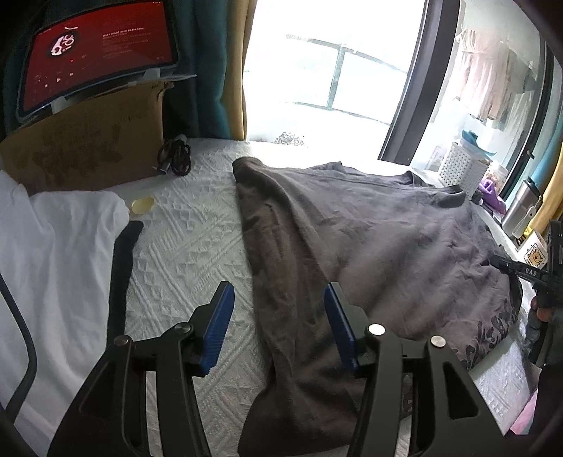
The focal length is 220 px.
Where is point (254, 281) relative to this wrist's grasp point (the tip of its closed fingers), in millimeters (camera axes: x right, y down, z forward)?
(-22, 7, 50)

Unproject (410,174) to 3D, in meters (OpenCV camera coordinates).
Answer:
(0.278, -0.124, 0.389)

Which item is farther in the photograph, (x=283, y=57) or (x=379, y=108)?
(x=379, y=108)

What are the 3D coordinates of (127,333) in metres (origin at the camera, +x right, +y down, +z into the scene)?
(-0.119, 0.079, 0.125)

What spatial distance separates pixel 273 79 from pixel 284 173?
1.672m

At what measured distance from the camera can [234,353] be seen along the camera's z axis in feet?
0.452

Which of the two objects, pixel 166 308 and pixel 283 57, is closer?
pixel 166 308

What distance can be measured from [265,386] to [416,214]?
31.7 centimetres

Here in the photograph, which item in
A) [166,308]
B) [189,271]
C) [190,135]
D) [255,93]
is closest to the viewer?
[166,308]

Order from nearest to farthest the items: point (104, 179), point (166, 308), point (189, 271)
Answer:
point (166, 308), point (189, 271), point (104, 179)

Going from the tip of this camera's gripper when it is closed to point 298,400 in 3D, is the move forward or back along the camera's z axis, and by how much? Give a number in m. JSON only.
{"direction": "back", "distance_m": 0.035}

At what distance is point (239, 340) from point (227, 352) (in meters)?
0.013

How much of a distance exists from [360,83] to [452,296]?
6.357 feet

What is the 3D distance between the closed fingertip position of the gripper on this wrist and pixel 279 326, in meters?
0.025

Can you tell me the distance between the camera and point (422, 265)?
0.223m

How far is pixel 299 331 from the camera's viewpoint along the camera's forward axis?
13.0 cm

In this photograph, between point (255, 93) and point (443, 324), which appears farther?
point (255, 93)

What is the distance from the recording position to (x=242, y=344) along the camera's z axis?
143mm

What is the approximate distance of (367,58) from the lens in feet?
4.167

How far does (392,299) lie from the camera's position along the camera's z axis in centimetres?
18.1

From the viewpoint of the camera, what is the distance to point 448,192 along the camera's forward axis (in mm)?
341

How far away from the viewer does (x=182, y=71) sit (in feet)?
0.730

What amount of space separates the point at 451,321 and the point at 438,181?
0.424m

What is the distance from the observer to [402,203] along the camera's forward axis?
1.020 ft

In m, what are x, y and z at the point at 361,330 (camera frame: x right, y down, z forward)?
(0.032, 0.039, 0.075)

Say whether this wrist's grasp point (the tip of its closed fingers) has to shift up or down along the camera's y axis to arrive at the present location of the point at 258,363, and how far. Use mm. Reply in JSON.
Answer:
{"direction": "down", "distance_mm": 59}

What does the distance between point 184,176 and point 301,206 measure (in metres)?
0.164
